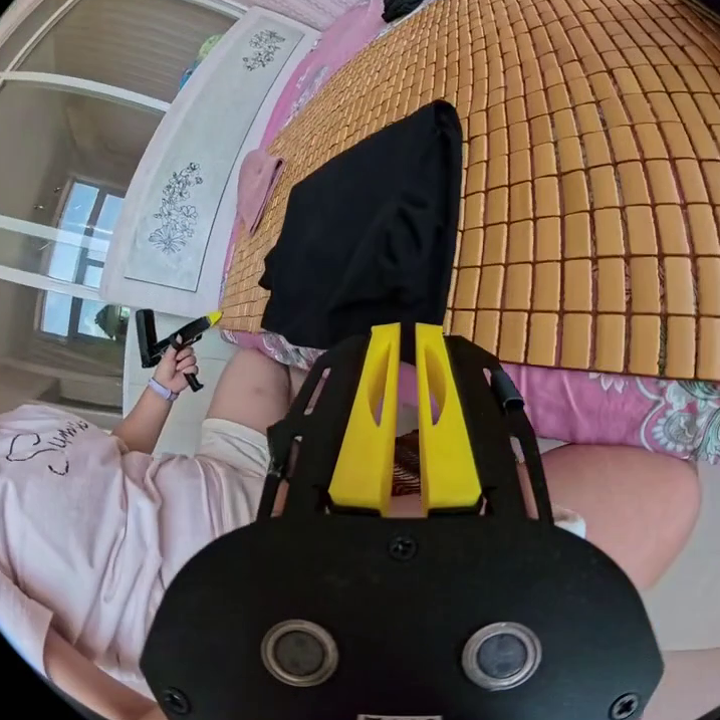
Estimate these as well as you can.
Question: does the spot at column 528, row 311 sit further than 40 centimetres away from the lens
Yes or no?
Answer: No.

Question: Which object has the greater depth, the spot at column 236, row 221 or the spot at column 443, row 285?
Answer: The spot at column 236, row 221.

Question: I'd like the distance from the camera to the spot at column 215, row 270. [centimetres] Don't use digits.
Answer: One hundred nine centimetres.

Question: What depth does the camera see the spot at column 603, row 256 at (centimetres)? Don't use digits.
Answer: Thirteen centimetres.

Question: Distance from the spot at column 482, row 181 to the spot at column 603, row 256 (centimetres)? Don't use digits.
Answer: Fourteen centimetres.

